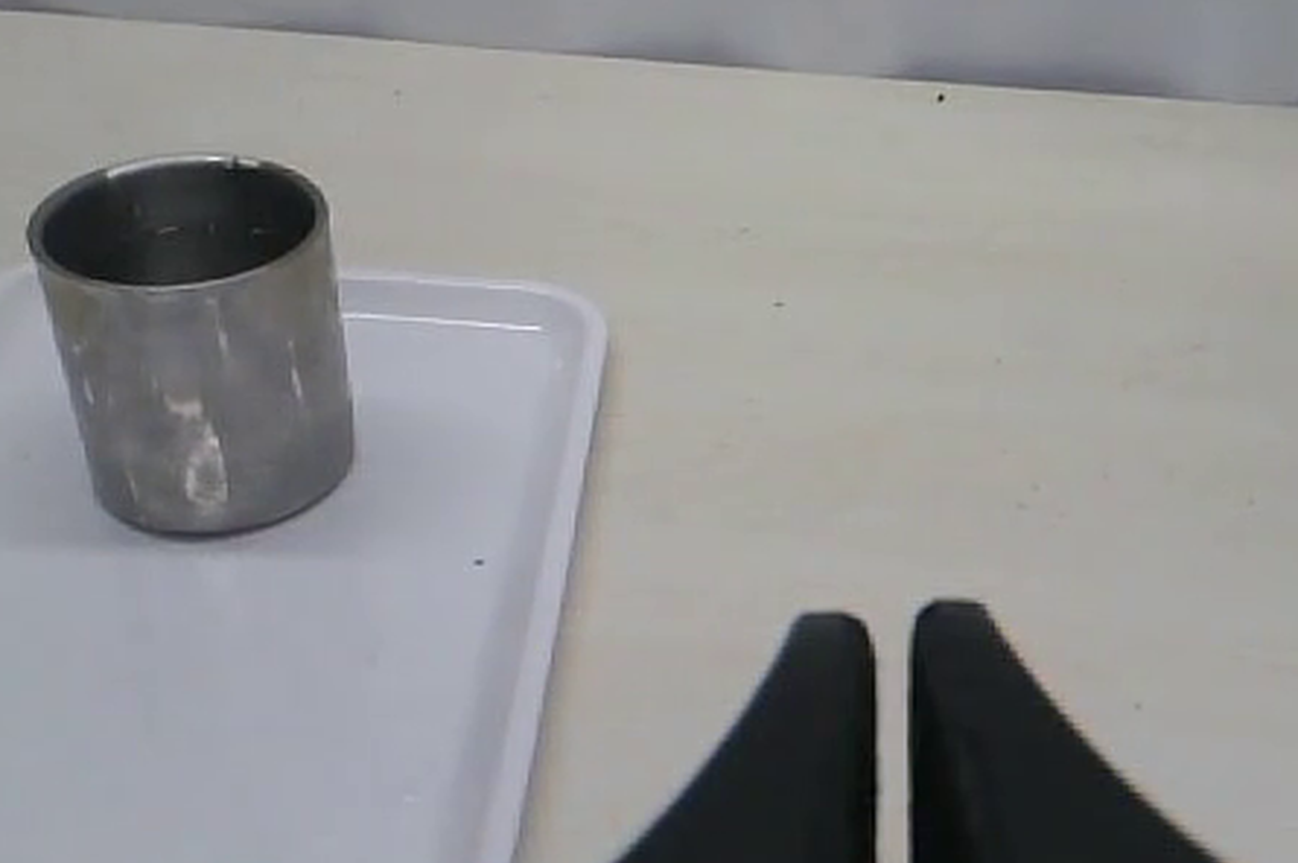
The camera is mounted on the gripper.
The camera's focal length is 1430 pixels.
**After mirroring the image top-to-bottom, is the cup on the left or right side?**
left

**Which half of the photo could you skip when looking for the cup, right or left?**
right

